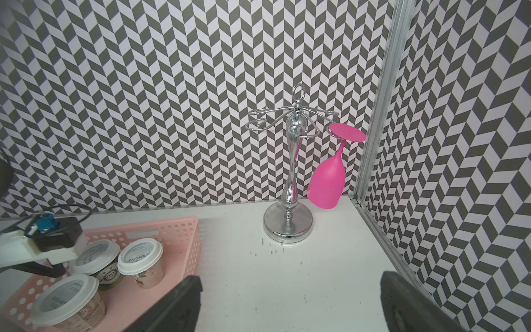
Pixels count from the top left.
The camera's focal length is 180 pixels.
Would the yogurt tub at <139, 258> be too far for the gripper if its fingertips can move just 200 mm?
1) No 2) Yes
=> 2
Determine whether a 100 mm forward translation of the gripper moves the fingertips beyond the point level with the salmon-pink basket at <128, 300>.
1) Yes 2) No
=> 2
As pictured, are the gripper fingers to the right or the left of the salmon-pink basket at <128, 300>?
1) left 2) right
=> 2
